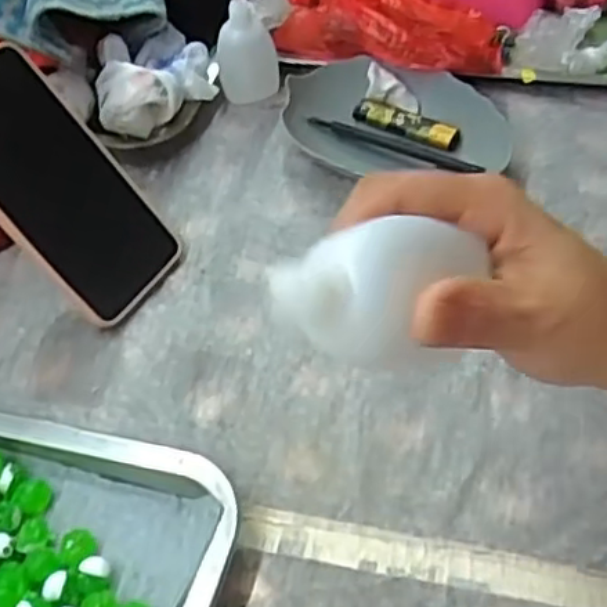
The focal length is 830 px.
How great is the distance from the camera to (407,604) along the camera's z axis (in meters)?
0.389

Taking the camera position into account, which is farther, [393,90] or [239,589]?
[393,90]

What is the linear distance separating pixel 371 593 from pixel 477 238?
0.209m

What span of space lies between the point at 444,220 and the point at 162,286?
0.298 m

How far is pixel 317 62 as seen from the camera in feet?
2.052

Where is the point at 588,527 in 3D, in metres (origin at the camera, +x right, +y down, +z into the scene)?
(0.136, 0.106, 0.400)

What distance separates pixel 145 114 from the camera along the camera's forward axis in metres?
0.569

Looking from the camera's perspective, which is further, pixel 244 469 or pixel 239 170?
pixel 239 170

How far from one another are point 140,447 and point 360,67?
1.078ft

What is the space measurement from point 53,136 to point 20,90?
1.22 inches

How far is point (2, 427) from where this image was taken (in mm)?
439

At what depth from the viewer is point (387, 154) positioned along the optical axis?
566mm

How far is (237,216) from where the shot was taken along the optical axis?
54.7cm

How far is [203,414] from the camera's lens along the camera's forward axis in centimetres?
46.0

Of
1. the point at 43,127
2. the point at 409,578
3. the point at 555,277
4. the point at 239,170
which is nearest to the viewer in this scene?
the point at 555,277

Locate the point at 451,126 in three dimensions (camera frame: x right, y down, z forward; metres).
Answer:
(0.105, -0.126, 0.571)

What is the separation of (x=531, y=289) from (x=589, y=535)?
201 mm

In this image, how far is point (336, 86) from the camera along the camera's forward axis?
0.606 m

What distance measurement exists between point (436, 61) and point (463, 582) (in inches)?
14.18

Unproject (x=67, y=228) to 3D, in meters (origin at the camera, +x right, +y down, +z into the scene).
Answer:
(-0.136, -0.044, 0.484)

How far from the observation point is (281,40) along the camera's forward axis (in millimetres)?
625

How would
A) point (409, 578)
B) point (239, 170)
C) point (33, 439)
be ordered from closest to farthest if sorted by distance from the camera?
point (409, 578) → point (33, 439) → point (239, 170)
